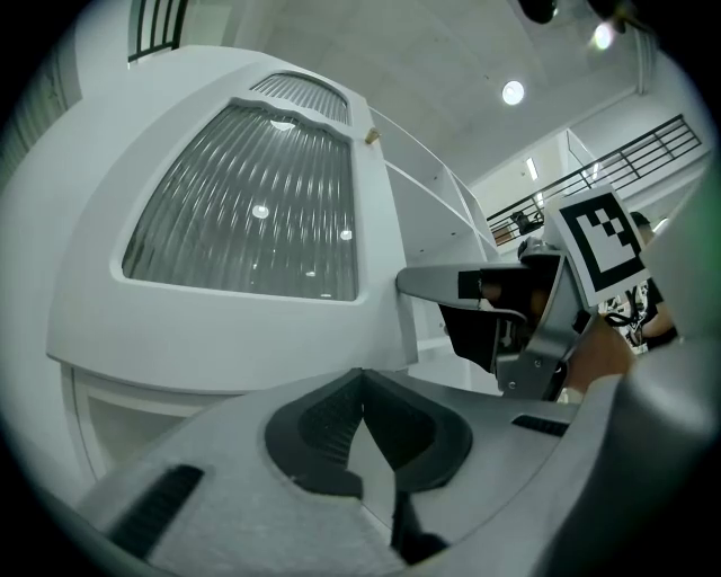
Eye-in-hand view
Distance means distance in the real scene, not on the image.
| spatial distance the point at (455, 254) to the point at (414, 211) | 221 mm |
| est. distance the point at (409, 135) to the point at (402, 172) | 332 mm |
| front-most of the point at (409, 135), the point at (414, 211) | the point at (414, 211) |
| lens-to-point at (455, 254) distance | 498 mm |
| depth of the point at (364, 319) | 135 mm |
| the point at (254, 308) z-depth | 107 mm |
